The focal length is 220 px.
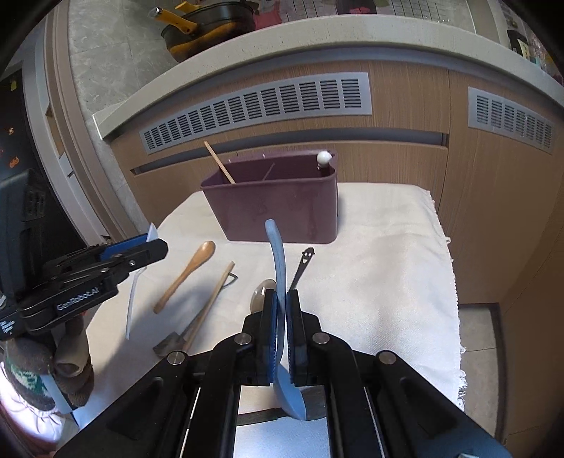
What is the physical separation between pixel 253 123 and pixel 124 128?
17.79 inches

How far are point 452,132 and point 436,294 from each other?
0.301 metres

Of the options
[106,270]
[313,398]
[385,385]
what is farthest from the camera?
[313,398]

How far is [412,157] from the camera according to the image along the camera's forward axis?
0.334 meters

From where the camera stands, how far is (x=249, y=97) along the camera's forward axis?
356 mm

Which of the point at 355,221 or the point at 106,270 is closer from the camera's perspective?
the point at 106,270

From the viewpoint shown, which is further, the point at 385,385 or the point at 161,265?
the point at 161,265

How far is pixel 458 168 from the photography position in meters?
0.303

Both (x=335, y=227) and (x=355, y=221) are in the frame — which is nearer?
(x=335, y=227)

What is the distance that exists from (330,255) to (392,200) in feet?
0.530

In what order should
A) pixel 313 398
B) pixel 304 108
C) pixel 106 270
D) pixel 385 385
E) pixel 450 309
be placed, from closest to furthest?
pixel 385 385 → pixel 106 270 → pixel 313 398 → pixel 450 309 → pixel 304 108

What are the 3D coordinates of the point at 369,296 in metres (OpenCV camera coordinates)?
(0.098, 0.063, 0.221)

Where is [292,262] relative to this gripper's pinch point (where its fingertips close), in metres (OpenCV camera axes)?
(0.014, -0.005, 0.161)

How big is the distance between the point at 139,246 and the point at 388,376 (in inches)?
7.43

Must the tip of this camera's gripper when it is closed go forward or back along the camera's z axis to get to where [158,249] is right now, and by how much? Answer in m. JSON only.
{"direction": "forward", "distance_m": 0.041}

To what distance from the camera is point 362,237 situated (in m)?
0.293

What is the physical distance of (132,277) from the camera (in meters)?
0.340

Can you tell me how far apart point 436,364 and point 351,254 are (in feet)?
0.580

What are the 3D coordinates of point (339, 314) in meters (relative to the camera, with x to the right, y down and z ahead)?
(0.062, 0.080, 0.217)

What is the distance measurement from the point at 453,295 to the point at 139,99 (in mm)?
722

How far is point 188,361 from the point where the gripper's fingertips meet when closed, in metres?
0.076

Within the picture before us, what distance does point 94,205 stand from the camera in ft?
1.923

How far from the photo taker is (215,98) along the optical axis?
37.1cm

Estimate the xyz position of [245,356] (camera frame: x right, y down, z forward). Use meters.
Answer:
(-0.013, 0.042, 0.069)

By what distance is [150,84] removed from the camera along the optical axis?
0.341 metres

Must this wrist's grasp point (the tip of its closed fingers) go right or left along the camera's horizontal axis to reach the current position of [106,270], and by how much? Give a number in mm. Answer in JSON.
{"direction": "left", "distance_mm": 114}

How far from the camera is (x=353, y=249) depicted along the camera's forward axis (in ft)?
0.926
